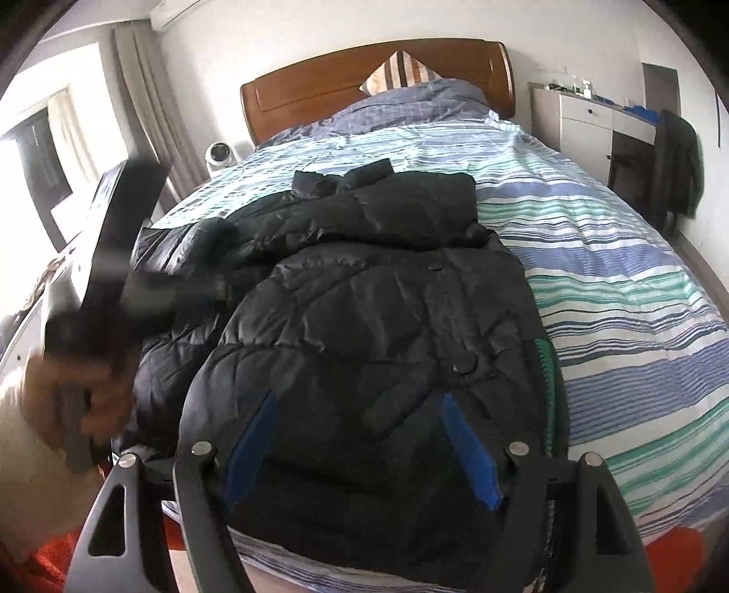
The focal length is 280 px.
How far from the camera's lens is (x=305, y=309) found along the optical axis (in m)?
0.232

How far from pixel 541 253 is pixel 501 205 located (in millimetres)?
143

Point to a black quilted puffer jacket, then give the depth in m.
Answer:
(364, 319), 0.211 m

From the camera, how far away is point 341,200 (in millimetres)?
362

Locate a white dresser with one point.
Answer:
(587,122)

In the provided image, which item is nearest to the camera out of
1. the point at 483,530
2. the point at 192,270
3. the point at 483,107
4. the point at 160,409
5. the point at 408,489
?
the point at 483,530

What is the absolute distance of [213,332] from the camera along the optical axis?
0.776ft

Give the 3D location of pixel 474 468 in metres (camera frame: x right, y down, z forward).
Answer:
(0.036, 0.048, 0.073)

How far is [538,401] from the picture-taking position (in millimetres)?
118

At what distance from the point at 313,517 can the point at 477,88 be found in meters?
1.885

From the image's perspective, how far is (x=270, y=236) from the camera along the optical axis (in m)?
0.321

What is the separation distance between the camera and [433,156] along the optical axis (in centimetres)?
69.4

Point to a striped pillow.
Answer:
(401,73)

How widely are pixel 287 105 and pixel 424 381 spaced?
204.4 cm

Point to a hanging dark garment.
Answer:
[679,164]

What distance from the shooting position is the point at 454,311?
0.633ft

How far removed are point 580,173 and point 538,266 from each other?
65.1cm

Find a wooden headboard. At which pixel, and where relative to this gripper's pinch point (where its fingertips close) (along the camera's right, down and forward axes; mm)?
(318, 86), offset (-264, -1523, 1227)

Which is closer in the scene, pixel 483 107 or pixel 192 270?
pixel 192 270

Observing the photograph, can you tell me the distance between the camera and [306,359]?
18.8 cm

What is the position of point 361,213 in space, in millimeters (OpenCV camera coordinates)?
(3, -128, 334)
